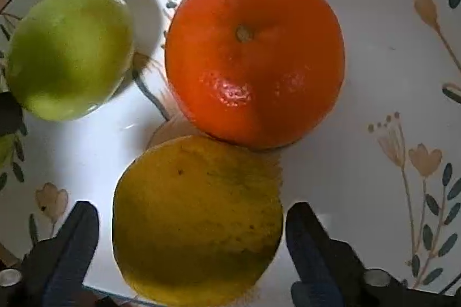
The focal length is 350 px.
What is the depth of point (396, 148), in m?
0.126
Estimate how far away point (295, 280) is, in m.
0.124
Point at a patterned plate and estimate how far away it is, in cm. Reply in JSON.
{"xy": [408, 173], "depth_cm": 12.2}
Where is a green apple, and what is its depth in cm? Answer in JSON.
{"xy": [72, 48], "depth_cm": 12.5}
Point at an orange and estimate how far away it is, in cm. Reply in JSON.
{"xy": [254, 45], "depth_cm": 9.8}
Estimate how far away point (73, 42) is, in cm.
12.5
